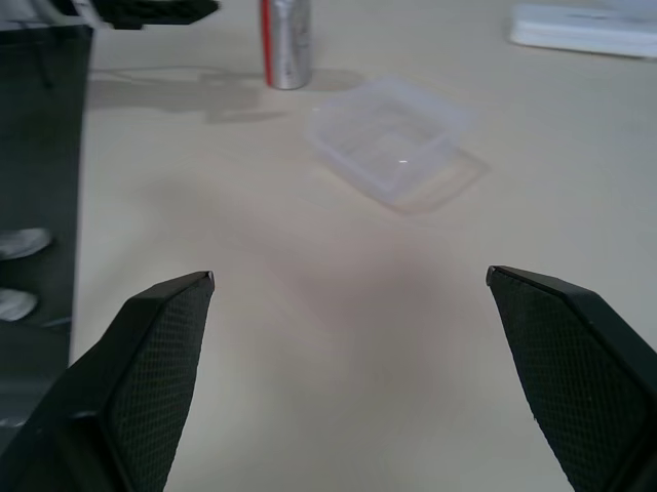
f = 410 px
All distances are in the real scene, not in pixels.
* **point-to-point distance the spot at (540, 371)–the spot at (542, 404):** 6 mm
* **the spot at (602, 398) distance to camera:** 63 mm
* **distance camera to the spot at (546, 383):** 77 mm
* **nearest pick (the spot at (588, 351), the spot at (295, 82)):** The spot at (588, 351)
